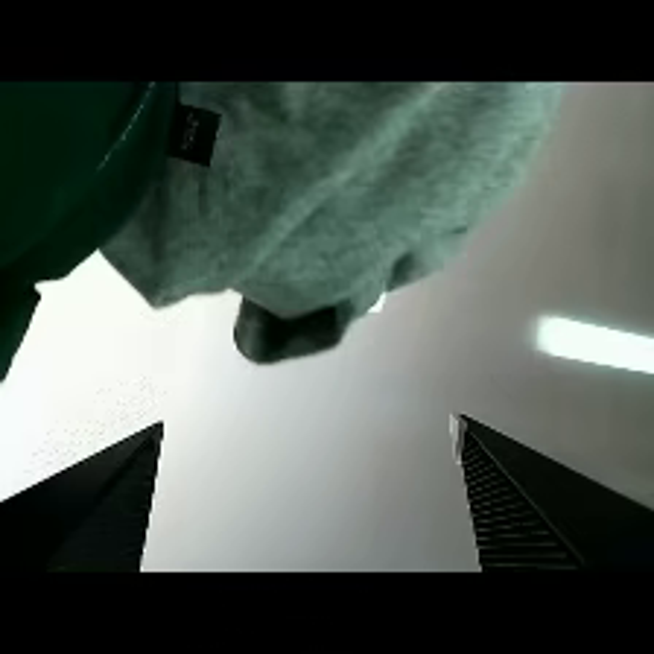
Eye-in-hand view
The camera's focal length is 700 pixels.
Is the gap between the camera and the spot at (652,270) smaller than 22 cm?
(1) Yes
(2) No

2

